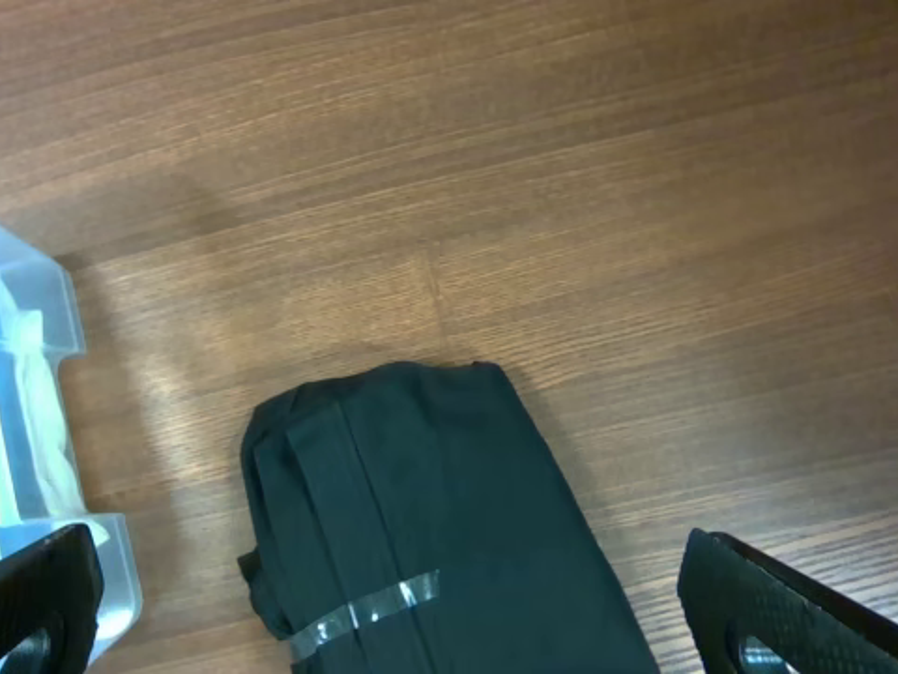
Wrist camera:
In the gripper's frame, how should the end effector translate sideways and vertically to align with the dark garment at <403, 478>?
0.1 inches to the left, 5.0 inches down

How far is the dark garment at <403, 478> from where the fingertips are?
8.8 inches

